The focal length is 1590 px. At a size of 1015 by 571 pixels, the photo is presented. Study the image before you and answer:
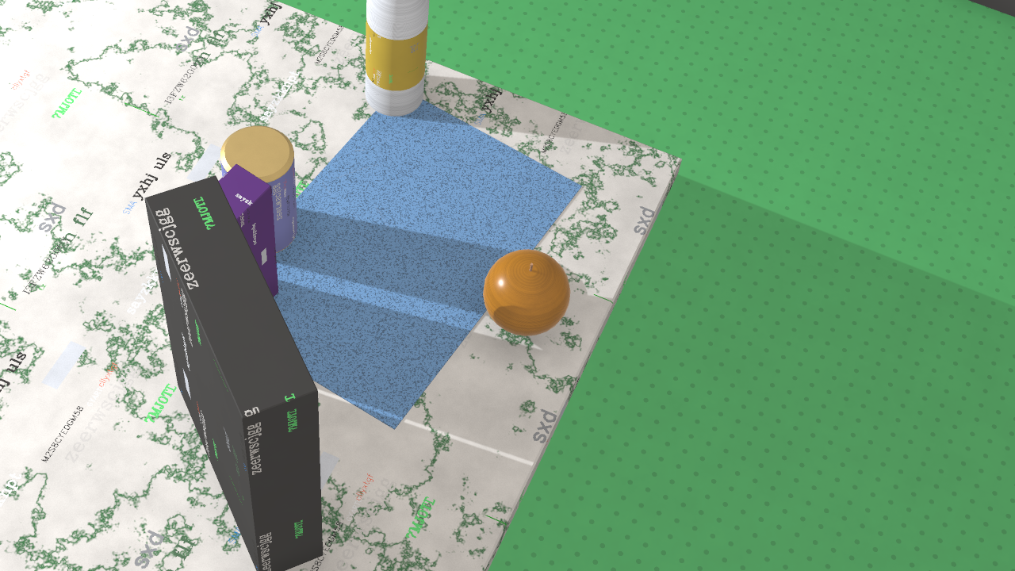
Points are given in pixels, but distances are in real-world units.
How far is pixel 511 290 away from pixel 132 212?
1.262ft

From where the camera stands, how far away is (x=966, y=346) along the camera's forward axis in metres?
2.612

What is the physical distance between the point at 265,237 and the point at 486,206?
0.849 feet

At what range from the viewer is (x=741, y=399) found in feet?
8.268

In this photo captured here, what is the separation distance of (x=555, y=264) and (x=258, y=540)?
38.0 centimetres

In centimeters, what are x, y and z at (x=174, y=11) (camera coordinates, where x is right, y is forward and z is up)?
(-35.2, 167.7, 28.9)

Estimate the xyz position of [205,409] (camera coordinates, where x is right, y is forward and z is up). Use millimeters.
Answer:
(-245, 1289, -101)

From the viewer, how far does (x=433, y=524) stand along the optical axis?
1379 mm

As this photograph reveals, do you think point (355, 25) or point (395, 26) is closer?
point (395, 26)

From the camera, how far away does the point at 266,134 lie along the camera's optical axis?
144.3 cm

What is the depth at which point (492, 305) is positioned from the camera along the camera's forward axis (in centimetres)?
145.2

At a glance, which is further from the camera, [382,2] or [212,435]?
[382,2]

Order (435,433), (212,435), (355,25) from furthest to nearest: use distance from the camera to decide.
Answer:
(355,25) → (435,433) → (212,435)

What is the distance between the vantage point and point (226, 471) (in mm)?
1300

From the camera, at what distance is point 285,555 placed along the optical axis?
51.90 inches

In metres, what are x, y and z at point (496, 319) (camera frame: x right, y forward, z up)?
(-0.010, 1.457, -0.031)

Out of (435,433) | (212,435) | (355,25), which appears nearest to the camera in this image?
(212,435)

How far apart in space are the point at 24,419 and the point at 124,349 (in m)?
0.109

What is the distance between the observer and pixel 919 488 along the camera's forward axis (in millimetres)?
2459

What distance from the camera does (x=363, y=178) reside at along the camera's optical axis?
157.6 centimetres

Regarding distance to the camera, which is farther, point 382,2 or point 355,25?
point 355,25

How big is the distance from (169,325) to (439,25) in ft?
5.439

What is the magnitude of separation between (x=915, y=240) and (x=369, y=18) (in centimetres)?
146.9
